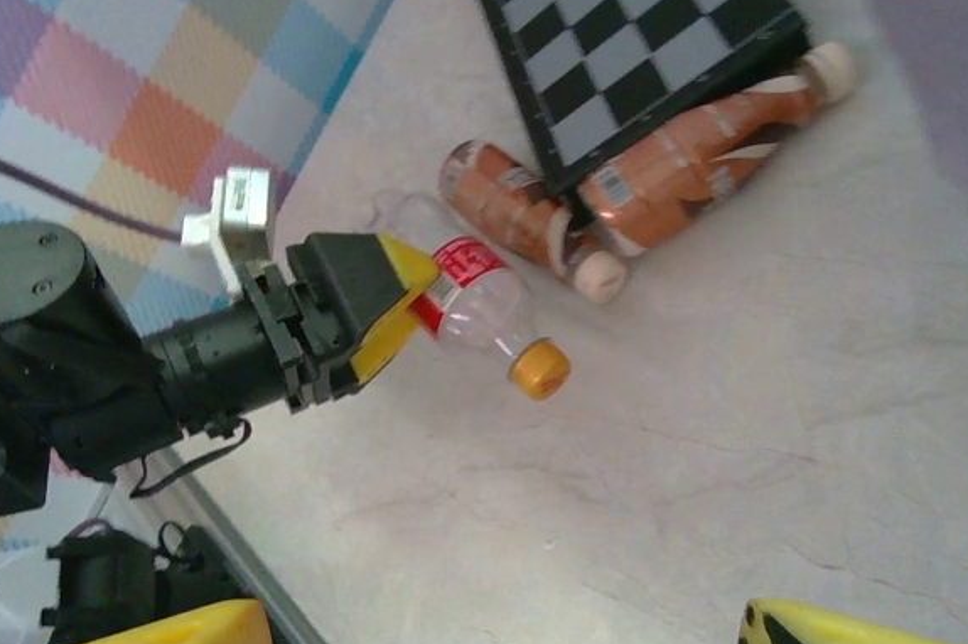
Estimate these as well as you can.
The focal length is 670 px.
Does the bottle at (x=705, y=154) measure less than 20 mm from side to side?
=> no
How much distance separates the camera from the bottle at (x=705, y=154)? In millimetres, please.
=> ~379 mm
